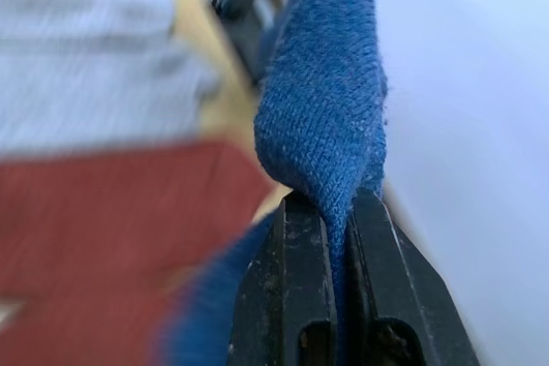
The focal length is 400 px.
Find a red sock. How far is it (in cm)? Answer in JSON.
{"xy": [55, 226], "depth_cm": 19.9}
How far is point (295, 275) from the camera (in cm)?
6.3
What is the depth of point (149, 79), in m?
0.269
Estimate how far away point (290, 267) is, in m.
0.064
